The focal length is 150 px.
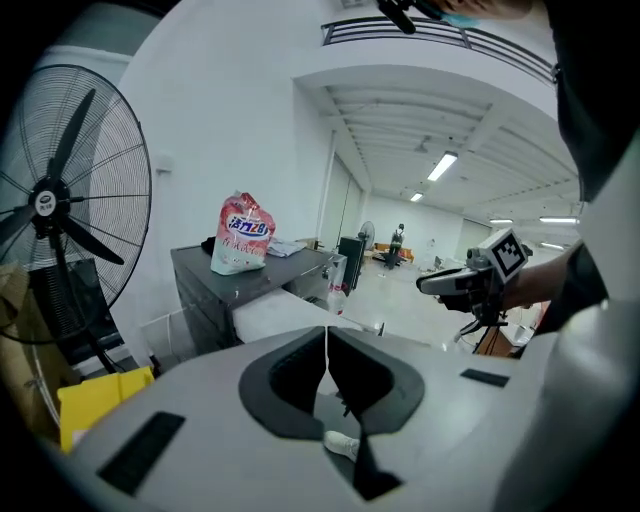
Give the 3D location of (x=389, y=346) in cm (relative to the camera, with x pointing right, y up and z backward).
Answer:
(3.7, -5.1, -7.2)

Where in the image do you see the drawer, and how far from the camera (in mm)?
[276,310], 351 mm

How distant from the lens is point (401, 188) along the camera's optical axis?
15.526 feet

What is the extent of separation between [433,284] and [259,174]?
1.33 meters

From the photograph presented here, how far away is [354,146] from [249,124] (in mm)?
2600

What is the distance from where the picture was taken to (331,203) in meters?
2.95

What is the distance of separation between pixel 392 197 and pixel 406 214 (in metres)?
0.83

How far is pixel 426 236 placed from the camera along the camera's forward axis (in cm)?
495.6

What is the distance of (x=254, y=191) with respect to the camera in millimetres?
1108

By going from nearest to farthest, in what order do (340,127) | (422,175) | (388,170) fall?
(340,127), (422,175), (388,170)

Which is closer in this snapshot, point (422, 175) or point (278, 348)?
point (278, 348)

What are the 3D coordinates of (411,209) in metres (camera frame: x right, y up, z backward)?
(3.329, 1.705, -5.061)

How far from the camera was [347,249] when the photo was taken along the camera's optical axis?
2.58 meters

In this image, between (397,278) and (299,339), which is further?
(397,278)

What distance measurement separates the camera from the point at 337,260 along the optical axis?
2.03 metres

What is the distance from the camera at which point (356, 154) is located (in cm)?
303.3

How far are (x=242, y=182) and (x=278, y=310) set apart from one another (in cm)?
104.4

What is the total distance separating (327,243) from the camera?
3268 mm
